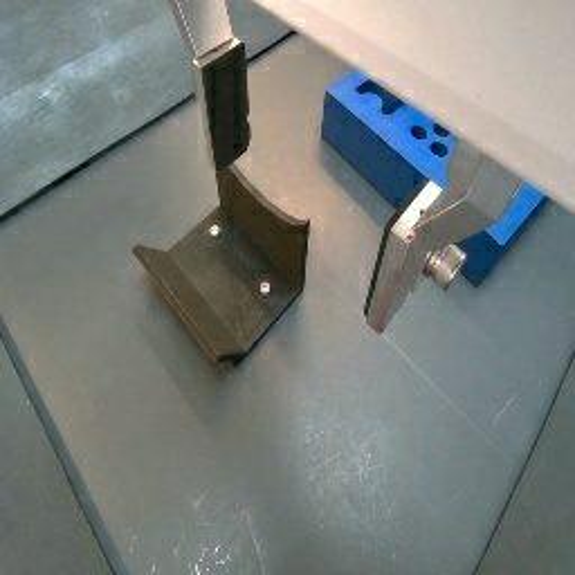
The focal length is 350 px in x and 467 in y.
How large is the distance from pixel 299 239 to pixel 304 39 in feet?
1.213

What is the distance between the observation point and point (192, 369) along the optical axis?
308 mm

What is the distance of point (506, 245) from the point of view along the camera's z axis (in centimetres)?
33.0

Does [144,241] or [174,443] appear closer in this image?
[174,443]

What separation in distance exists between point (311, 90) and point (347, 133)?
4.54 inches

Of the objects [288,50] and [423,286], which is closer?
[423,286]

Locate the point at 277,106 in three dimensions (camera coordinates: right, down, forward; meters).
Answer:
(-0.005, -0.184, 0.473)

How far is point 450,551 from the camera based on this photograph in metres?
0.249

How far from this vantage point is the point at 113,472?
270mm

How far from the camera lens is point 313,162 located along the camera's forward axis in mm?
426

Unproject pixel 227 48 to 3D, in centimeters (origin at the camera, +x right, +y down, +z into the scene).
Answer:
(-2.3, -7.7, 15.0)

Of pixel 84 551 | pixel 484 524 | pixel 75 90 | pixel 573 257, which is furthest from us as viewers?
pixel 75 90

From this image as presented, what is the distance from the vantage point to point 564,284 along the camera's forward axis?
0.351m

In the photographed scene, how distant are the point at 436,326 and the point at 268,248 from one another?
0.169m

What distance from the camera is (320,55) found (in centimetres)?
53.3

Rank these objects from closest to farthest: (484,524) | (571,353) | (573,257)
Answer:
(484,524) < (571,353) < (573,257)

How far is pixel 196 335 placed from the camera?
282 millimetres

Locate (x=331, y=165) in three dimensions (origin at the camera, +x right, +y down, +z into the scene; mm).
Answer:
(61, -111, 424)

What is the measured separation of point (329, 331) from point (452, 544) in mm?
154

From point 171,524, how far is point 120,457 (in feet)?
0.195

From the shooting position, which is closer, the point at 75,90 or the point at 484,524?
the point at 484,524

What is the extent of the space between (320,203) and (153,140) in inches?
8.67

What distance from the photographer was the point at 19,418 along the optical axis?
266mm
